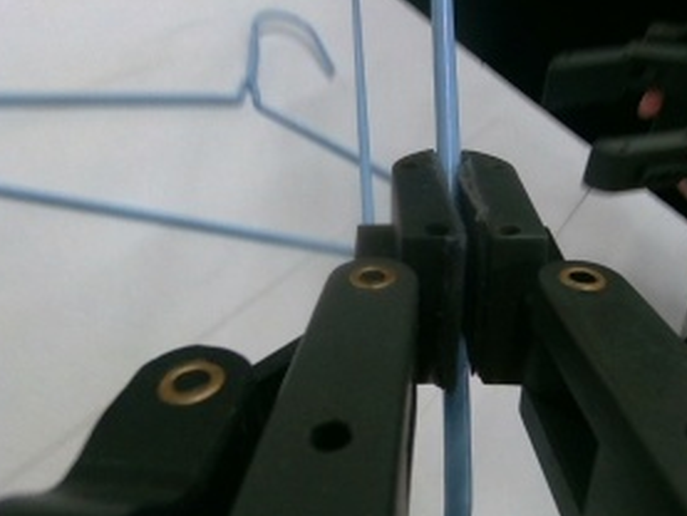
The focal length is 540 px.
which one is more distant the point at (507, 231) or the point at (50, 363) point at (50, 363)
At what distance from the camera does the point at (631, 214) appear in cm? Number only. 39.9
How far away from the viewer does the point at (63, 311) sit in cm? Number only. 22.5
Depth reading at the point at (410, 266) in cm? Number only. 8.8
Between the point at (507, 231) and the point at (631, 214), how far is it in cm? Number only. 37.2
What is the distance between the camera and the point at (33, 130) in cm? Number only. 27.2
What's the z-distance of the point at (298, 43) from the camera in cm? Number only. 39.2
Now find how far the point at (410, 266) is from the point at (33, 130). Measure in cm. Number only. 24.9
